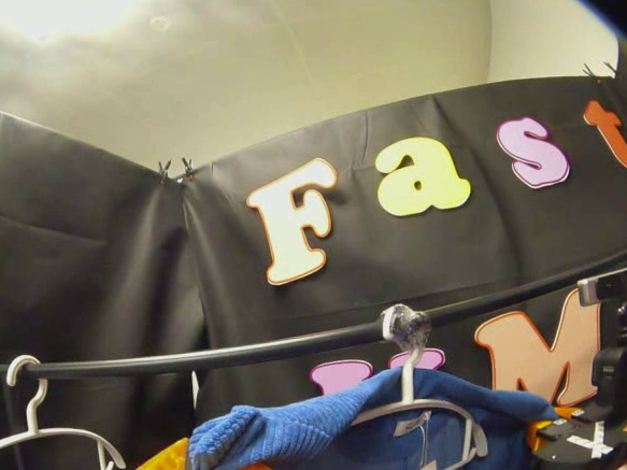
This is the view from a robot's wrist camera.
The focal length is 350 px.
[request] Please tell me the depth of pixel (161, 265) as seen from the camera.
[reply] 34.2 inches.
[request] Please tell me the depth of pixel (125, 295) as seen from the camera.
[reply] 27.5 inches.
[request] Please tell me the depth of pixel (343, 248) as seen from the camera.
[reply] 32.1 inches.
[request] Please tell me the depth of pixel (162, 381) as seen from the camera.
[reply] 28.4 inches.
